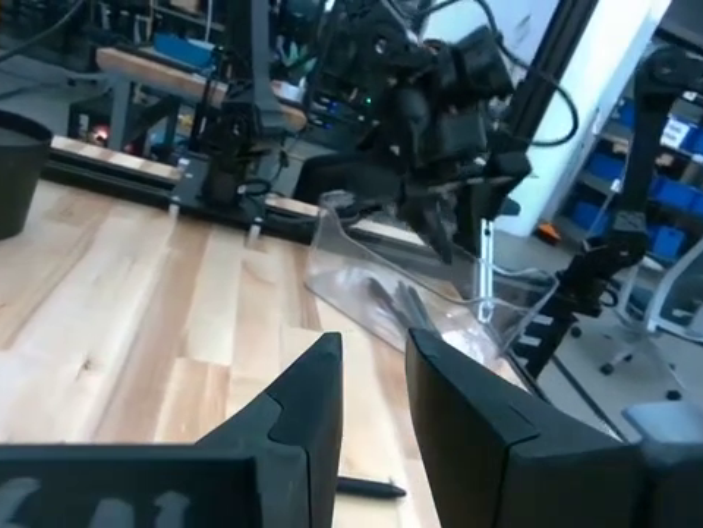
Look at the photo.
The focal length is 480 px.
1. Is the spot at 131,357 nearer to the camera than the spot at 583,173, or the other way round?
the spot at 131,357
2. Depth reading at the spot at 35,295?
approximately 378 mm
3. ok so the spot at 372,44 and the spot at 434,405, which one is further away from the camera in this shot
the spot at 372,44
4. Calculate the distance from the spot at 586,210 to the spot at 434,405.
approximately 4763 mm
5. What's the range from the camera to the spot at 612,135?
approximately 4244 mm
